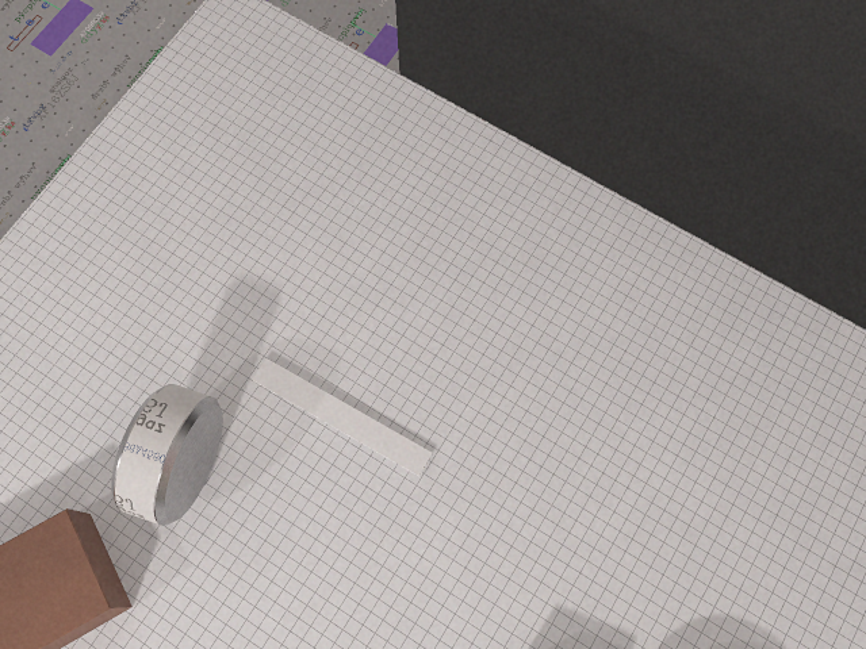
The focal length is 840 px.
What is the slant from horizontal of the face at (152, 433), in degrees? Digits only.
8
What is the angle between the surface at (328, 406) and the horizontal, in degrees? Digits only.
0
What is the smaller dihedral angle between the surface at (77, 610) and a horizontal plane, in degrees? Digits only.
0
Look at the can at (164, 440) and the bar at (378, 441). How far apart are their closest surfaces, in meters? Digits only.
0.036
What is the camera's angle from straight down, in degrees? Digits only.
18
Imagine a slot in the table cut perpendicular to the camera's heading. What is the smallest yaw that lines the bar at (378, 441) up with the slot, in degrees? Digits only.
30
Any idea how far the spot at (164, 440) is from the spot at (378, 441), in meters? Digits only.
0.145
